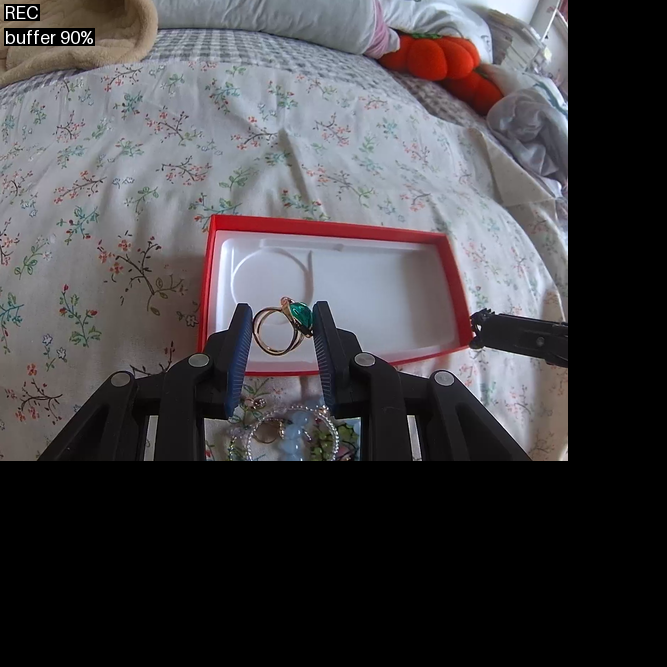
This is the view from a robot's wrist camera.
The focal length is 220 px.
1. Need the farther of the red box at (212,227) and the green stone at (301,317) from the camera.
Probably the red box.
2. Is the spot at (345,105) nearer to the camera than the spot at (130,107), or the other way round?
The spot at (130,107) is nearer the lens.
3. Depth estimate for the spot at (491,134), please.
The spot at (491,134) sits about 44.4 cm away.
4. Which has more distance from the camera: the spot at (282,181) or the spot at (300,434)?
That would be the spot at (282,181).
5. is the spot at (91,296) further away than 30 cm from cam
Nope.
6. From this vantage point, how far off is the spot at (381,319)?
It's roughly 15.9 cm from the lens.
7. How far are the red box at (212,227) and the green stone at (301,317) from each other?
Straight line: 7.4 cm.
